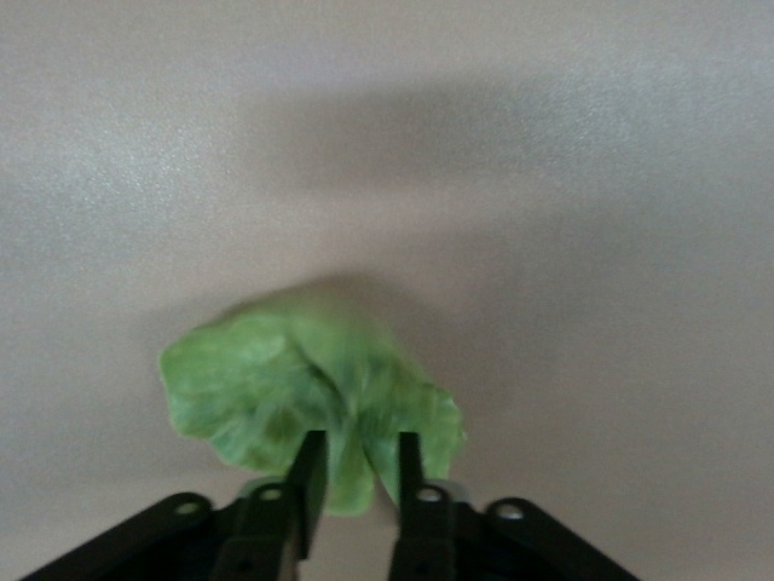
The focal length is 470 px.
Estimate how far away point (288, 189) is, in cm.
16.5
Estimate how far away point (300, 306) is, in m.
0.17
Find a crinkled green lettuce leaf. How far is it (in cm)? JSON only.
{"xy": [270, 374], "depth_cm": 16.7}
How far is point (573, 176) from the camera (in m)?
0.18
